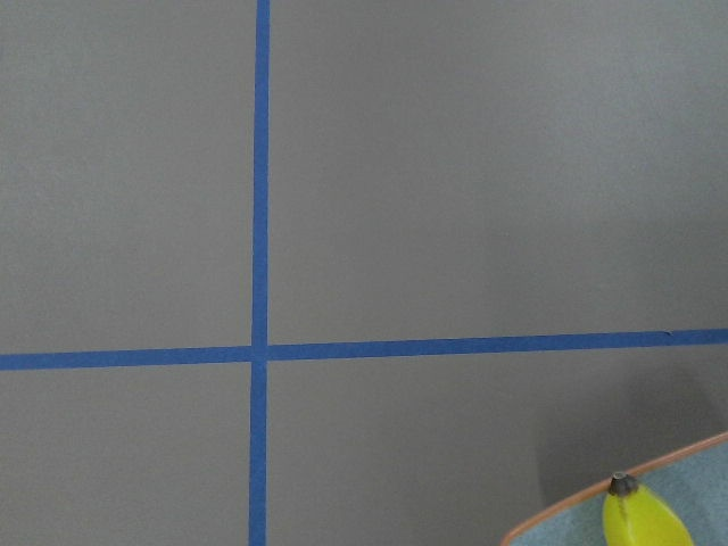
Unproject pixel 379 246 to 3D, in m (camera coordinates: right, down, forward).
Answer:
(0.010, -0.020, 0.359)

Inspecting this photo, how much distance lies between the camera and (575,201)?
1.217 feet

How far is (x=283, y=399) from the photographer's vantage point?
33.2 cm

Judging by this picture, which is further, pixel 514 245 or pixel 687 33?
pixel 687 33

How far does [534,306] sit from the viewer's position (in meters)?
0.351

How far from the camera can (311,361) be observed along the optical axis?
0.339 meters

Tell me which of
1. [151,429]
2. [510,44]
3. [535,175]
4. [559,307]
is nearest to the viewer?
[151,429]

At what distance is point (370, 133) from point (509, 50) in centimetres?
12.8

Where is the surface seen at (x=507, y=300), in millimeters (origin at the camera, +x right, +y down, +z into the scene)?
(96, 17, 352)

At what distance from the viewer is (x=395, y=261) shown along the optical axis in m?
0.356

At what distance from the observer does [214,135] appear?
0.376 metres

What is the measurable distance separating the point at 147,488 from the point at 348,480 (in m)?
0.121

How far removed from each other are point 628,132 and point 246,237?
0.286 metres

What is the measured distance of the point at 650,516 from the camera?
0.834 feet

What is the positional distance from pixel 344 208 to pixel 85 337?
0.188m

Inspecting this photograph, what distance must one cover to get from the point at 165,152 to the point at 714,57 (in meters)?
0.420

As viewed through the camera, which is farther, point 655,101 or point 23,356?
point 655,101

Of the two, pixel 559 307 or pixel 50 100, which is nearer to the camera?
pixel 559 307

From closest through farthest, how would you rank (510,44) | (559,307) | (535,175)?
(559,307) < (535,175) < (510,44)

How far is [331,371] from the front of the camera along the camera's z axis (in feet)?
1.107

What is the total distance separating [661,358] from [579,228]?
101 millimetres

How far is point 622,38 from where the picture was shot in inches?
16.00

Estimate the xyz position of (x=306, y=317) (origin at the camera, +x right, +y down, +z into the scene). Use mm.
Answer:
(-38, 28, 345)
